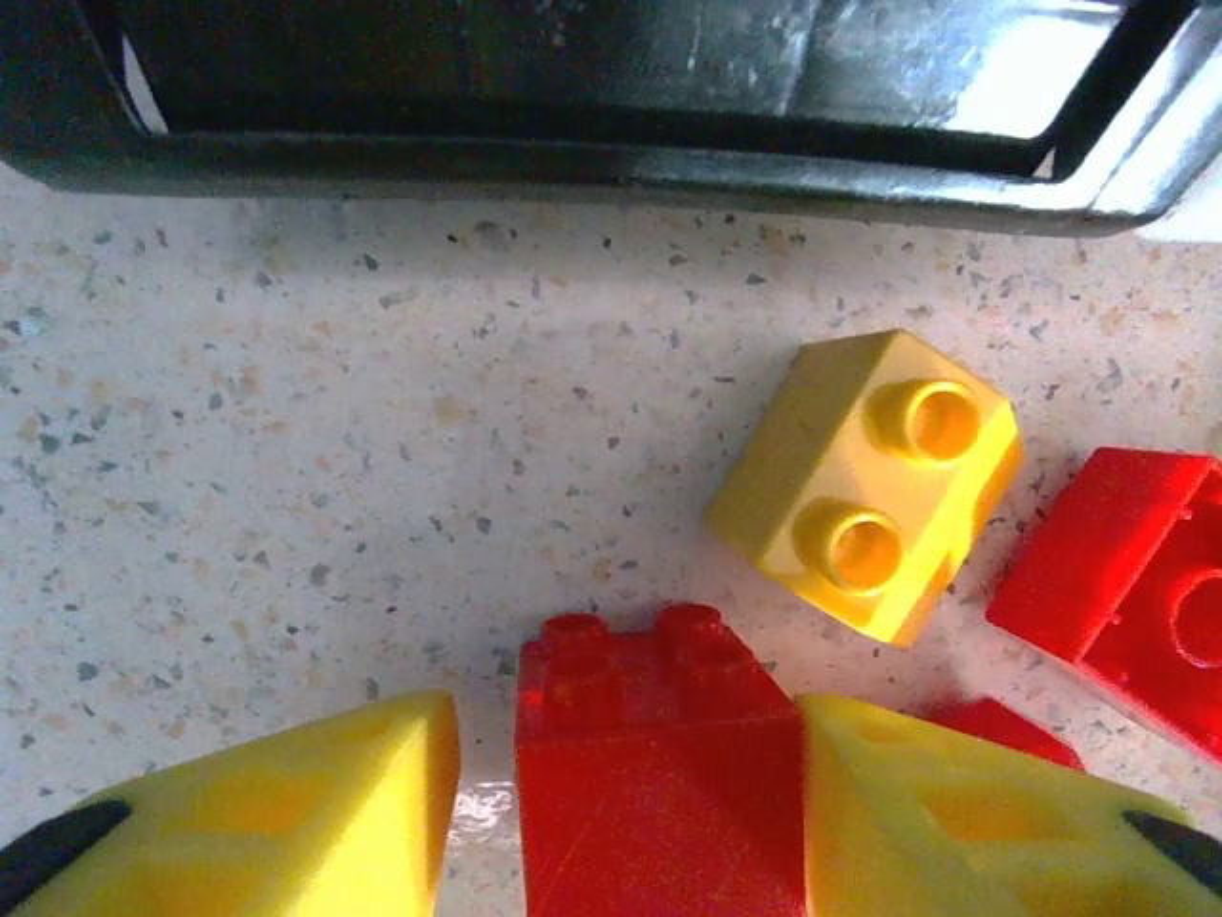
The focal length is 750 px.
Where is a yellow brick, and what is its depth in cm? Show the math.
Position in the image: (869, 478)
Edges: (800, 596), (942, 354)
Apparent span = √((942 − 800)² + (596 − 354)²) = 281 px
Real span ≈ 3.1 cm
Distance = focal length × real span ÷ apparent span = 750 × 3.1 ÷ 281 = 8.3 cm
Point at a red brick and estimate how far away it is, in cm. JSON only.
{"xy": [640, 667], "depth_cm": 9.7}
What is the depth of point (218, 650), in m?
0.105
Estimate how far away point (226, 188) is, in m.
0.075
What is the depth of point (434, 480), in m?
0.106
